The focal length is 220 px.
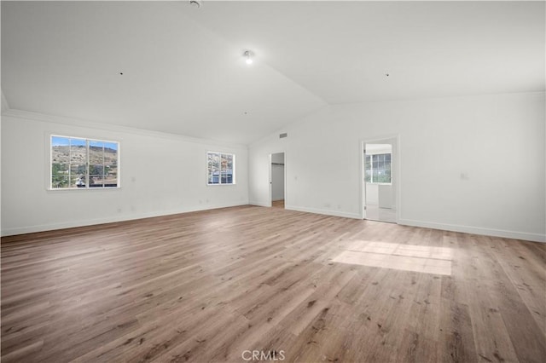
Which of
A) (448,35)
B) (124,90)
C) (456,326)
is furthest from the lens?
(124,90)

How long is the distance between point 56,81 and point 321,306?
5483 mm

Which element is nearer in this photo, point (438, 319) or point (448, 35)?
point (438, 319)

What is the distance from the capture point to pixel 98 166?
5707 mm

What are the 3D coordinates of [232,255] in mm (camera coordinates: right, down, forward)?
(-618, 1125, 3295)

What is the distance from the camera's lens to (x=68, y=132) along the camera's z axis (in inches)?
205

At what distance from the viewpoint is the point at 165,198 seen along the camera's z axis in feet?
22.6

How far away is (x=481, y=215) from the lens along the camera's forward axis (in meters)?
4.43

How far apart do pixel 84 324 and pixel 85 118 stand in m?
5.38

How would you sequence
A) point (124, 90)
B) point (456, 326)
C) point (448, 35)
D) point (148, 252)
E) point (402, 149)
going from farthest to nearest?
point (402, 149) > point (124, 90) > point (148, 252) > point (448, 35) > point (456, 326)

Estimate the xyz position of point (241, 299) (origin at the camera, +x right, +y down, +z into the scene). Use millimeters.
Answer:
(-302, 1146, 2098)

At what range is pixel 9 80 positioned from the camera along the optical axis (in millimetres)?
3637

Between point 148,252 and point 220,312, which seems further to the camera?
point 148,252

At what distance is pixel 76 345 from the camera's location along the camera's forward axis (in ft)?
5.00

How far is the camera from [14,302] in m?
2.07

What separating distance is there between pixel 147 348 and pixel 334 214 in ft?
18.9

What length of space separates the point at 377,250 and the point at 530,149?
3.54 meters

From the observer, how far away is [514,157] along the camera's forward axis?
413 cm

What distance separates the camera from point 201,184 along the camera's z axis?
310 inches

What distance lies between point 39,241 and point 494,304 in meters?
6.75

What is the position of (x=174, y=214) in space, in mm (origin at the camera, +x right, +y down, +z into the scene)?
(-3203, 1068, 7027)

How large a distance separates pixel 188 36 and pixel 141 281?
3403 mm

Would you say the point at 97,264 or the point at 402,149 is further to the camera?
the point at 402,149
